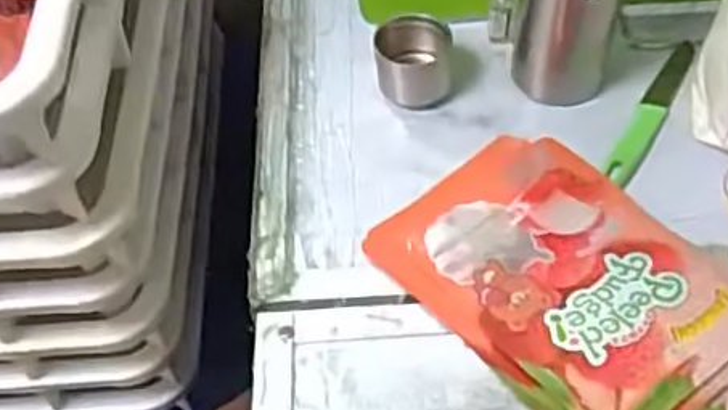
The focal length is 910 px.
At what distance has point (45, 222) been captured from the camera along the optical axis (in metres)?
0.591

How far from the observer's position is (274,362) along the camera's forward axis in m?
0.605

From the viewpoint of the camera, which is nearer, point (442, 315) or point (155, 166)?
point (442, 315)

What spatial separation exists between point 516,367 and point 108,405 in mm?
382

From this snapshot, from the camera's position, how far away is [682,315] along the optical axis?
0.576 meters

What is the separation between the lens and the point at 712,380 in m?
0.552

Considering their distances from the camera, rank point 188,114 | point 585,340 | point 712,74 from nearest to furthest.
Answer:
point 585,340, point 712,74, point 188,114

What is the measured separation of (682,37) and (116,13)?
1.524ft

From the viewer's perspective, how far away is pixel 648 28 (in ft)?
2.552

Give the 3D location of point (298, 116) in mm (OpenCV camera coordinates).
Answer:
(-53, -71, 741)

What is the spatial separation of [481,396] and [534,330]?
5.6 cm

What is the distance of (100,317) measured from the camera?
68.5cm

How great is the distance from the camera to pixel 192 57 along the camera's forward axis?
88.0cm

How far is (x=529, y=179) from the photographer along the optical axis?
66.9cm

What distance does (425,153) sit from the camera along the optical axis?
71.3 centimetres

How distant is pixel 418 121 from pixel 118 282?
0.263 metres

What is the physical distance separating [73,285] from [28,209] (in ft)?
0.251

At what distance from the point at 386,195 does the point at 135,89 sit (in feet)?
0.661

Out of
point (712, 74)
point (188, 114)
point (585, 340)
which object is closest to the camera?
point (585, 340)

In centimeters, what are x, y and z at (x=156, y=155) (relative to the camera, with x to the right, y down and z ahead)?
(-15.7, -3.8, 70.4)

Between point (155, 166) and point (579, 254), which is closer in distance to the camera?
point (579, 254)

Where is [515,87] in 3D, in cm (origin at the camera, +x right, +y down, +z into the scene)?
(12.5, -9.7, 74.3)
